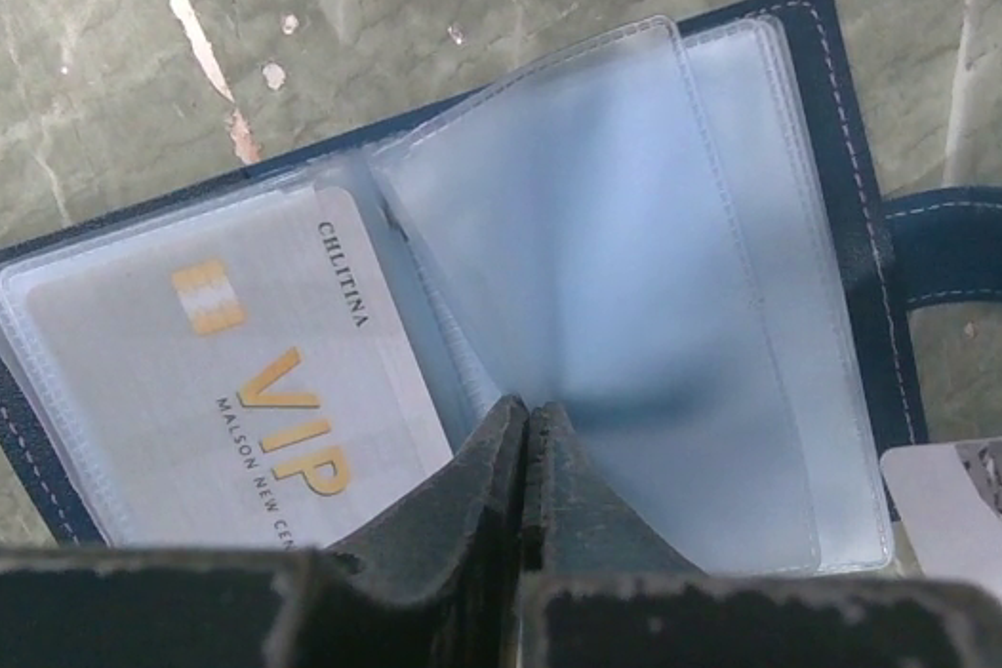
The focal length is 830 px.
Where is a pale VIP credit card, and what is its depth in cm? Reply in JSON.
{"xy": [206, 334], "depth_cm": 13.4}
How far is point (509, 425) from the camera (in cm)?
12.7
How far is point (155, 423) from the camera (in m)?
0.138
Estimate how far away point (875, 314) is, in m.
0.151
